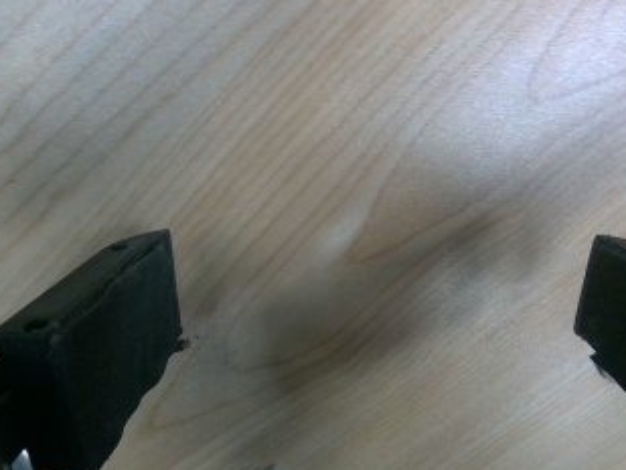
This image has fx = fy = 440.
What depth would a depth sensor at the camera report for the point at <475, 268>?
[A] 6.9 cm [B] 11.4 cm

B

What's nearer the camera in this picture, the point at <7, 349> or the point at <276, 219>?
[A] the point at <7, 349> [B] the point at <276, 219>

A

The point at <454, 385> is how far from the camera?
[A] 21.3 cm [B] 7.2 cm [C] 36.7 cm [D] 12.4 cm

D

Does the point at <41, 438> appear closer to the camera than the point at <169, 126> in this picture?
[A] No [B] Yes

B

